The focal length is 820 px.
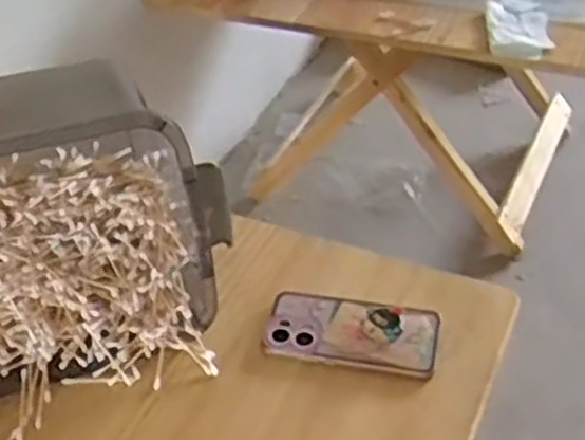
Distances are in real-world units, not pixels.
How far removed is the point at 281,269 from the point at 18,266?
0.879 feet

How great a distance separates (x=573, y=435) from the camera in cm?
172.1

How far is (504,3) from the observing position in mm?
1354

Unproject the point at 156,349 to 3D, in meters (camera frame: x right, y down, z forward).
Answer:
(-0.129, 0.123, 0.775)

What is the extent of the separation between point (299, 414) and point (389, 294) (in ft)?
0.562

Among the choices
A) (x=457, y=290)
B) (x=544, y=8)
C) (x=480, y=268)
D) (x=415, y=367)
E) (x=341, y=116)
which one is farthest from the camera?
(x=341, y=116)

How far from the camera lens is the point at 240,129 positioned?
1.995 metres

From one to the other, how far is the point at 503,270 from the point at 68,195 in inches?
44.88

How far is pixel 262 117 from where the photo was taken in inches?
85.72

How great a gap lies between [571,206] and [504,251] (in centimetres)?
25.3

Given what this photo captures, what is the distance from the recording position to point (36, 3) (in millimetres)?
1344

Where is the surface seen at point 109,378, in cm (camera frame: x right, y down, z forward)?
(-17.4, 15.0, 77.1)

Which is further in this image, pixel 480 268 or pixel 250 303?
pixel 480 268

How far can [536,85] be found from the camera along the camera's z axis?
2.006 metres

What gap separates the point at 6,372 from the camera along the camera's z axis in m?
0.767

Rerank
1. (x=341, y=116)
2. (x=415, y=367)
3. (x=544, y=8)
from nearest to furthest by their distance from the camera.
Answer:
(x=415, y=367) → (x=544, y=8) → (x=341, y=116)

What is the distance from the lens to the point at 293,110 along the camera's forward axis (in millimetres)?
2176

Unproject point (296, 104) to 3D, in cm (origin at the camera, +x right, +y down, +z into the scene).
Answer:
(0.8, -30.8, 220.3)

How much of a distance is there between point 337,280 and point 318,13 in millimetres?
736

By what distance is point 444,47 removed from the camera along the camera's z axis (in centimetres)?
123.3

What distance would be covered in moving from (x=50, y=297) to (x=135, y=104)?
20.1cm

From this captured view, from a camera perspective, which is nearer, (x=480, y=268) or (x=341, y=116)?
(x=480, y=268)
